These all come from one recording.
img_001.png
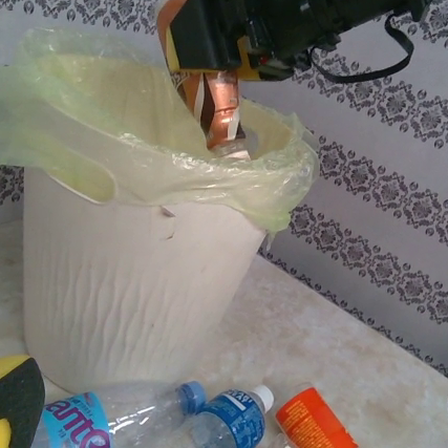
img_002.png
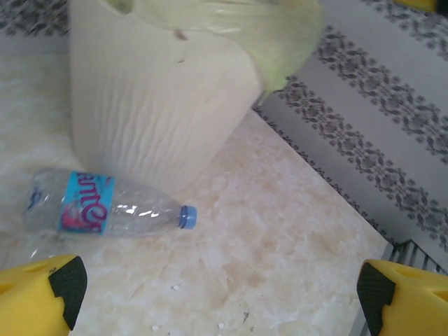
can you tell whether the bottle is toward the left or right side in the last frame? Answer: Left.
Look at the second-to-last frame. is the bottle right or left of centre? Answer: Left.
